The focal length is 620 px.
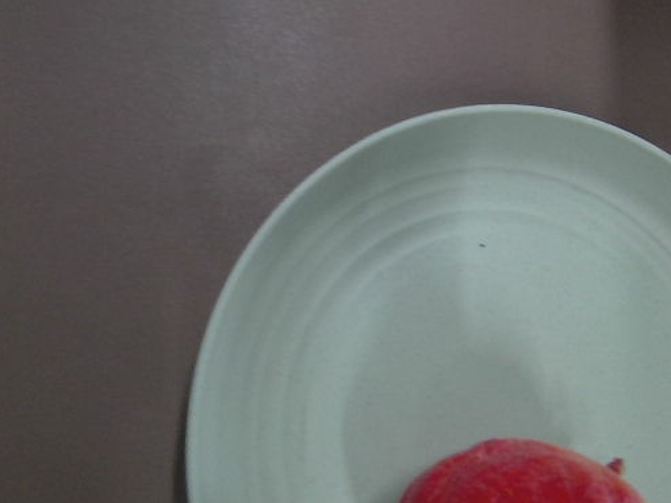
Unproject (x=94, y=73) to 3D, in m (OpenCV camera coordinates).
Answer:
(-0.091, -0.067, 0.235)

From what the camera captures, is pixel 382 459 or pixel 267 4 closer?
pixel 382 459

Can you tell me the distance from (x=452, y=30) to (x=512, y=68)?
2.9cm

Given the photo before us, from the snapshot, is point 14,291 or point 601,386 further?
point 601,386

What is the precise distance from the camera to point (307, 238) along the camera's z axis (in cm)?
22.0

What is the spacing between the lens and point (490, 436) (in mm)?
235

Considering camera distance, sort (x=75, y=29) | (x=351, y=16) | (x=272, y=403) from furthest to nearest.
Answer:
(x=351, y=16), (x=75, y=29), (x=272, y=403)

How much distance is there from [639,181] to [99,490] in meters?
0.231

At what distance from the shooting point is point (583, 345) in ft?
0.809

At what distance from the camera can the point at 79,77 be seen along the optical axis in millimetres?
234

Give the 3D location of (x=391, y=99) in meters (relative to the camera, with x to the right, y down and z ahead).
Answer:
(0.023, -0.061, 0.254)

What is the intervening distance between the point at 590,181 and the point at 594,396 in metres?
0.084

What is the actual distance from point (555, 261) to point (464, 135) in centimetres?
6.3

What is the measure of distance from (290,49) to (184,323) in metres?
0.116

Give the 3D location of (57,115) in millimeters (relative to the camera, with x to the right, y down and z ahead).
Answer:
(-104, -51, 230)

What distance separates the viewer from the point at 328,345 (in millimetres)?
225

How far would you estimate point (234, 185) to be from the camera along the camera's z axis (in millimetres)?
238

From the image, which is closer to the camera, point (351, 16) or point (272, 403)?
point (272, 403)

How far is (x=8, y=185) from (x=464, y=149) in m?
0.167

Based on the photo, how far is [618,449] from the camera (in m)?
0.244

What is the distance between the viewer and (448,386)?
23.5cm

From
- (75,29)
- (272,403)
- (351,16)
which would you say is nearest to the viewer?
(272,403)

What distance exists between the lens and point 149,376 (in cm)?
22.3
